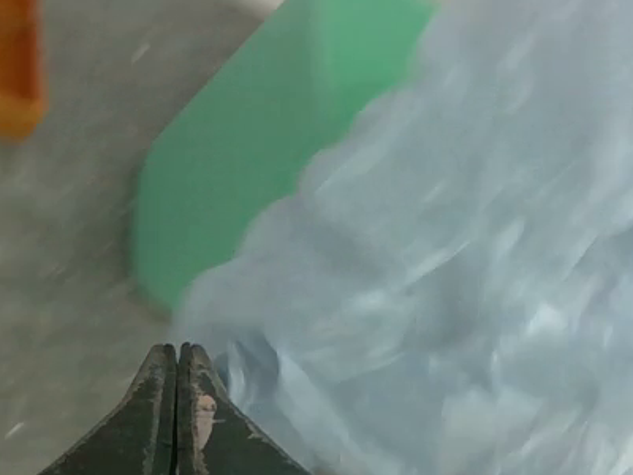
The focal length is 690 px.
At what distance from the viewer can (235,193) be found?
19.38 inches

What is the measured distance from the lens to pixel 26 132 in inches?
20.96

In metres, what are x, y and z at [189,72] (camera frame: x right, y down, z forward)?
(-0.137, -0.175, 0.722)

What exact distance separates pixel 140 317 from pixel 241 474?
504 millimetres

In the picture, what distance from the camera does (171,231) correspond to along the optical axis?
0.550 m

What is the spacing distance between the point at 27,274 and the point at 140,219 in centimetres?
11.8

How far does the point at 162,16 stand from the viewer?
2.376 ft

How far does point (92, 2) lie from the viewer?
2.166 ft

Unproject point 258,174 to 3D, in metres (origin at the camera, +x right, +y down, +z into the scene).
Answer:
(-0.041, -0.042, 0.472)

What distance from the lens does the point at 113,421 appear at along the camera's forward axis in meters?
0.096

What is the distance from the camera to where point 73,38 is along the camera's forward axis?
625 mm

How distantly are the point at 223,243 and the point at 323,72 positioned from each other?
15.5cm

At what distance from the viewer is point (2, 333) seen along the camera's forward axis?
0.471 metres

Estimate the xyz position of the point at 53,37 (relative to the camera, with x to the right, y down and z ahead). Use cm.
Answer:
(-24.4, -18.6, 60.9)

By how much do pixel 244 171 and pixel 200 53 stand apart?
312 mm

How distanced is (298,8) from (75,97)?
0.250 m

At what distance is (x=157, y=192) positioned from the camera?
1.868ft
